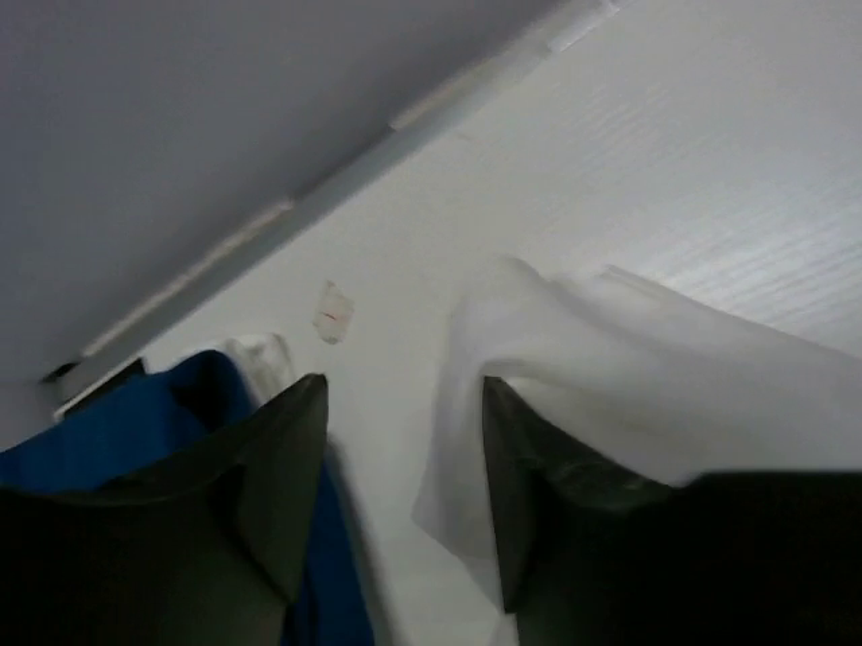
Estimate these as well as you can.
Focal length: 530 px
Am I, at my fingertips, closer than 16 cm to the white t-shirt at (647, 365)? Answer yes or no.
Yes.

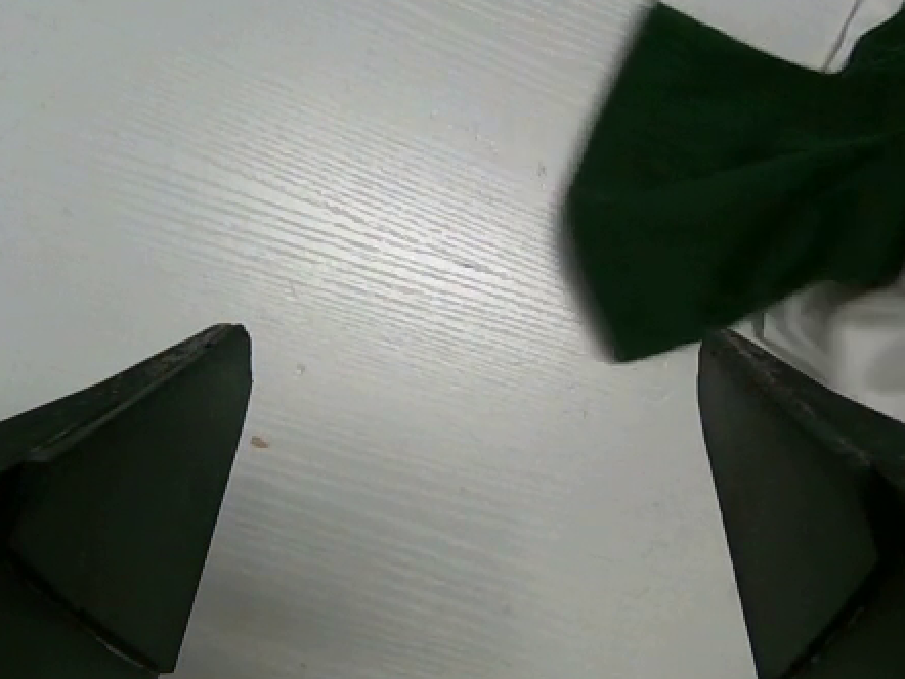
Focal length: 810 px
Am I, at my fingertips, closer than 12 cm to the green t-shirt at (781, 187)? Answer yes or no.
No.

